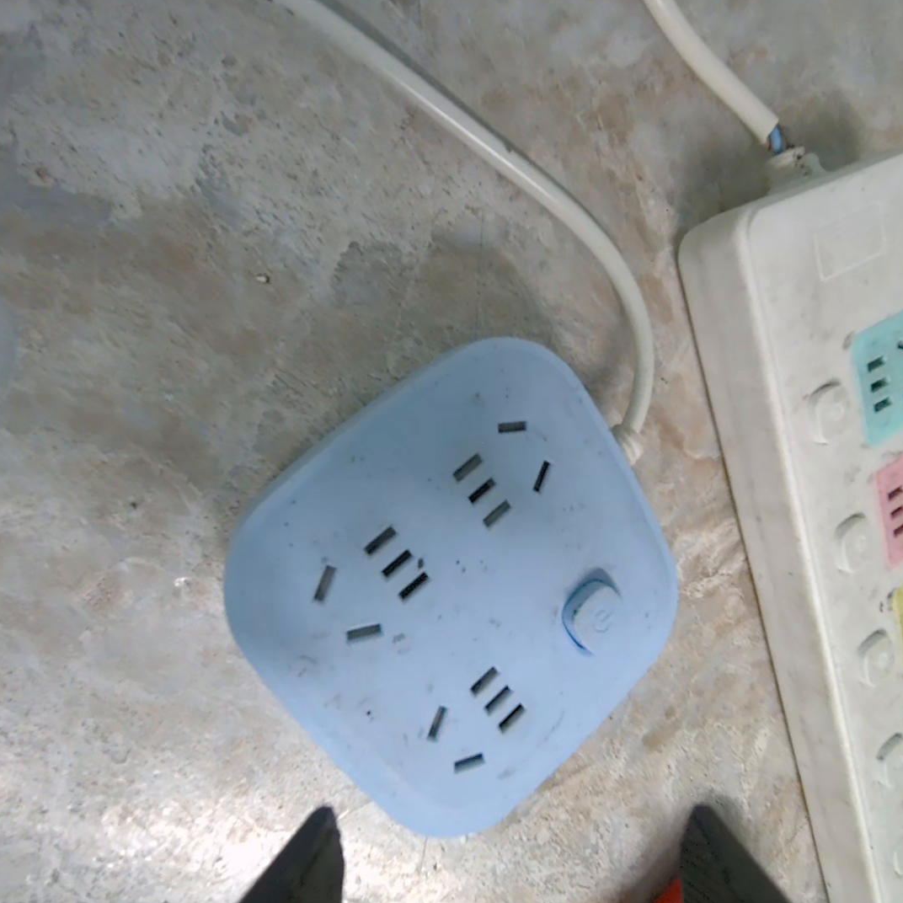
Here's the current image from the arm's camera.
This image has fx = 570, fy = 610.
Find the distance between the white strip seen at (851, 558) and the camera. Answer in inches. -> 7.3 in
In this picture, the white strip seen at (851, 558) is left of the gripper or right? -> right
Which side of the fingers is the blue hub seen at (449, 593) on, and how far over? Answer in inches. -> left: 0.6 in
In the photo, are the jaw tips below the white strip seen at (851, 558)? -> yes
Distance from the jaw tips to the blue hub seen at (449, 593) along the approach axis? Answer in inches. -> 1.8 in
